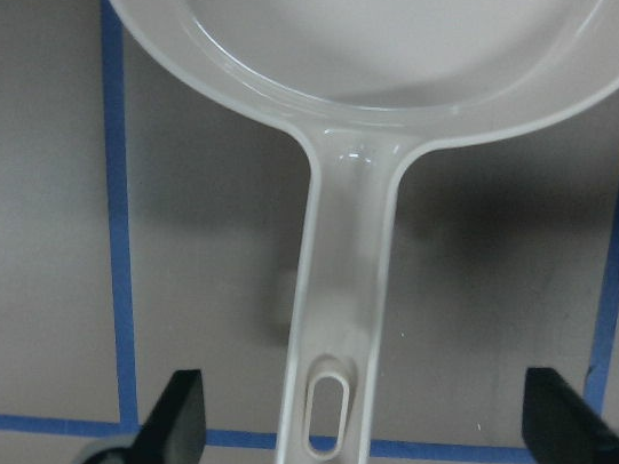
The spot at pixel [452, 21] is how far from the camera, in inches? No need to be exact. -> It's 9 in away.
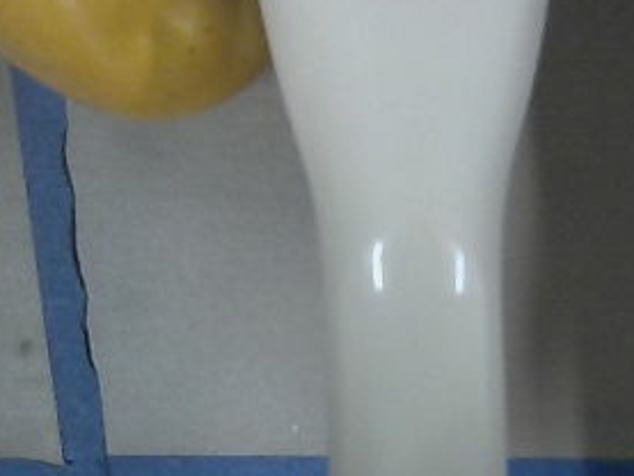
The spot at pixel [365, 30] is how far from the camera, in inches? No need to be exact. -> It's 5 in away.
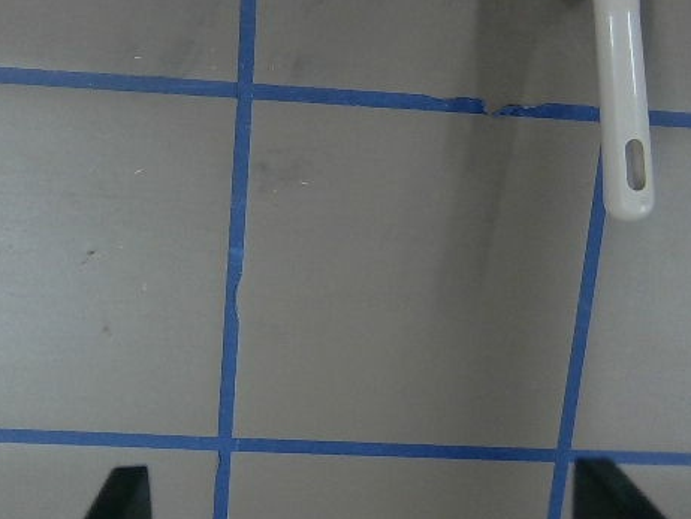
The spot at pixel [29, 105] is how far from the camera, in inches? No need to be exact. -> It's 16 in away.
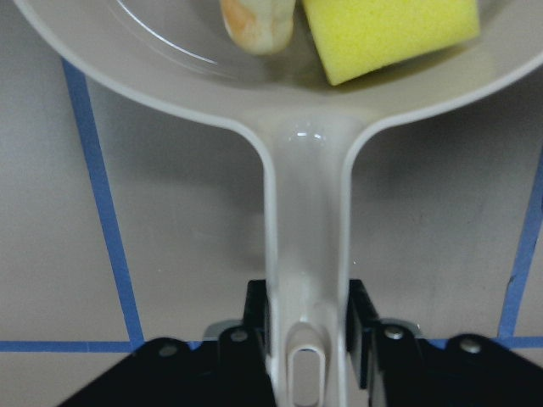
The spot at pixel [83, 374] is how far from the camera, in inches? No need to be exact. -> It's 11 in away.
